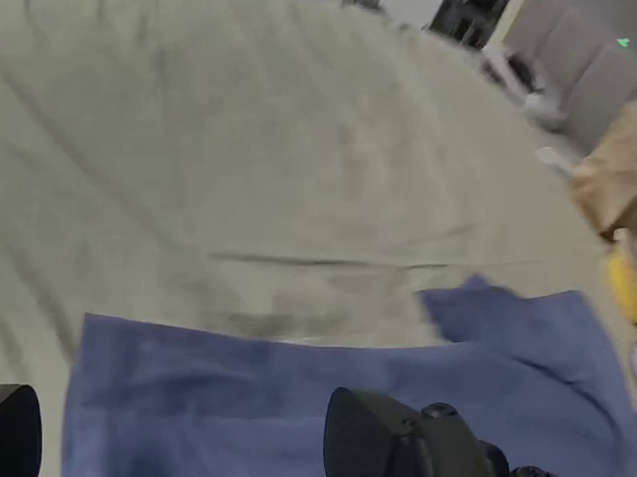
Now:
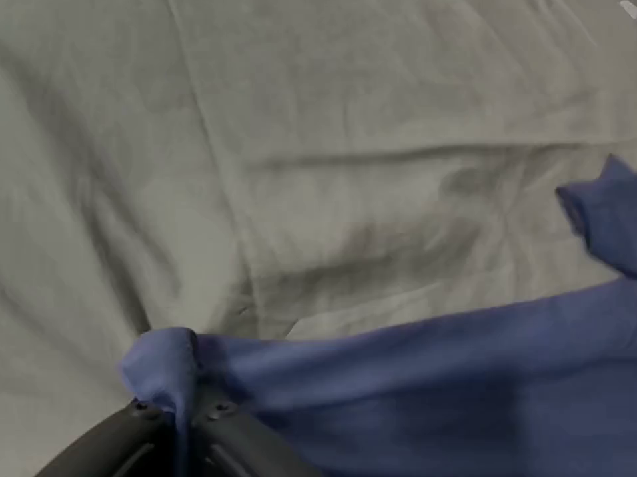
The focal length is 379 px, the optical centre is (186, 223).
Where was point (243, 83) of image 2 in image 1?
[217, 201]
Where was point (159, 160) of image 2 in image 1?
[161, 241]
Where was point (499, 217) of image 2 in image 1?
[368, 304]
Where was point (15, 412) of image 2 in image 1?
[59, 375]
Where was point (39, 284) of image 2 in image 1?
[82, 300]
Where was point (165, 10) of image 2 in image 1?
[172, 136]
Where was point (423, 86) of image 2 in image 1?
[333, 217]
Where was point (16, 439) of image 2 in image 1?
[57, 392]
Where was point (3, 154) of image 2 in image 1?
[57, 213]
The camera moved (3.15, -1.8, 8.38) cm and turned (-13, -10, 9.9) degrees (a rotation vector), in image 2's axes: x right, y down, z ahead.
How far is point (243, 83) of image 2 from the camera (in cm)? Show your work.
Same point in image 1: (217, 201)
Lens distortion: too large to triangulate
Estimated depth ≈ 15.2 cm
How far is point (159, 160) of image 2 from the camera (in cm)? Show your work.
Same point in image 1: (161, 241)
Lens distortion: small
Corrected for the turn = (161, 241) rotated by (13, 10, -9.9) degrees = (223, 153)
Parallax in x = 223 - 159 = 64 px
Pixels from centre = 223 - 186 = 37 px
Depth = (focal length · move right - pixels from centre · move ahead) / parallax = (379 · 3.15 - 37 · 8.38) / 64 = (1193.85 - 310.06) / 64 = 883.79 / 64 = 13.8 cm
